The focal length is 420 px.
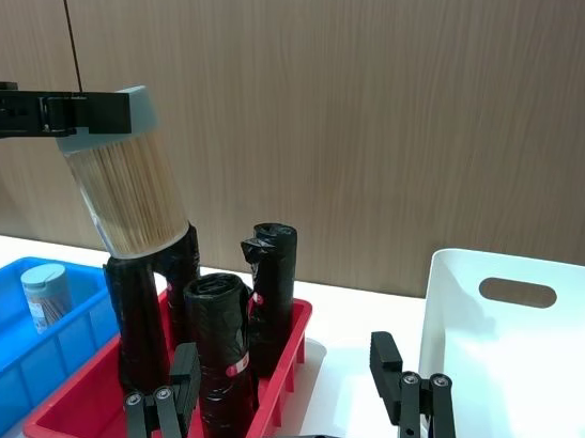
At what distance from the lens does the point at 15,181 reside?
75.1cm

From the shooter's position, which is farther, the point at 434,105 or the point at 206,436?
the point at 434,105

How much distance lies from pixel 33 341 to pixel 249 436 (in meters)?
0.244

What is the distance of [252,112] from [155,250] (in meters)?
0.407

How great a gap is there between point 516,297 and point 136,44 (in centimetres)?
64.3

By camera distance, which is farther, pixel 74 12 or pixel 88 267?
pixel 74 12

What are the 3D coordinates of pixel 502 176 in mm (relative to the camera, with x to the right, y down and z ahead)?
(262, -53, 535)

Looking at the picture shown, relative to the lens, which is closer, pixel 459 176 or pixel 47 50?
pixel 459 176

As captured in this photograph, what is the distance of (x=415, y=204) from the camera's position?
0.576 metres

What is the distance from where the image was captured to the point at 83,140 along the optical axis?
0.626 ft

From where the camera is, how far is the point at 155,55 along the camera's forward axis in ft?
1.962

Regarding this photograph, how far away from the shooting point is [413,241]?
1.955 ft

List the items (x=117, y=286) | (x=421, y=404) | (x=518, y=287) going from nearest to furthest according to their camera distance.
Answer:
(x=421, y=404) < (x=117, y=286) < (x=518, y=287)

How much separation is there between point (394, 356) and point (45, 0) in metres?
0.722

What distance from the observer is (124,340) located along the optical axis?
0.379 metres

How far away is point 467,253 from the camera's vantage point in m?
0.498

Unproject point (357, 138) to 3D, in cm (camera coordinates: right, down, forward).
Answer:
(8.7, -10.8, 56.6)

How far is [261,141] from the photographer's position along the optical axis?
1.975 feet

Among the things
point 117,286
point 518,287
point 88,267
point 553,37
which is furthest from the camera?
point 518,287

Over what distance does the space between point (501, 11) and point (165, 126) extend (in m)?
0.464

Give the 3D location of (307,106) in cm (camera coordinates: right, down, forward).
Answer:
(2.0, -15.2, 56.8)

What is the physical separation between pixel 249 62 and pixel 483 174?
33.9 cm

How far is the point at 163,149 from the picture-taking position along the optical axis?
0.713ft
